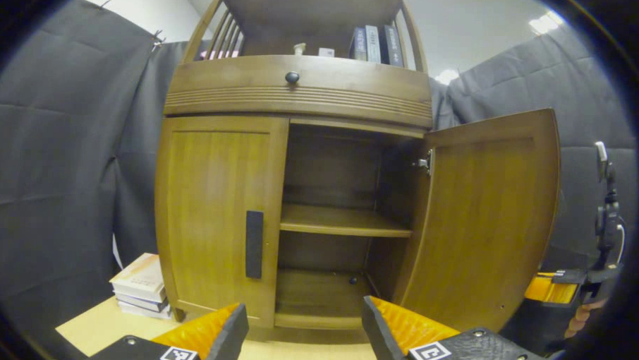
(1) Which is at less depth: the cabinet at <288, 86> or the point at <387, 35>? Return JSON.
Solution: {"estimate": "cabinet at <288, 86>"}
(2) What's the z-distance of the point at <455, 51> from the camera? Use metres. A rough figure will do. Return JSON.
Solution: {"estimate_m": 1.04}
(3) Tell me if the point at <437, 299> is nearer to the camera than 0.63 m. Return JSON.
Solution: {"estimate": true}
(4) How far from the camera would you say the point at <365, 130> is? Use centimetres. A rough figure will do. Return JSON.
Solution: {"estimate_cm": 44}
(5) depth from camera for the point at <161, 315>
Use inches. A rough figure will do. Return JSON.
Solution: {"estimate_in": 17}
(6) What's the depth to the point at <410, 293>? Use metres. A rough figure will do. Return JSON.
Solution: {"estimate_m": 0.38}
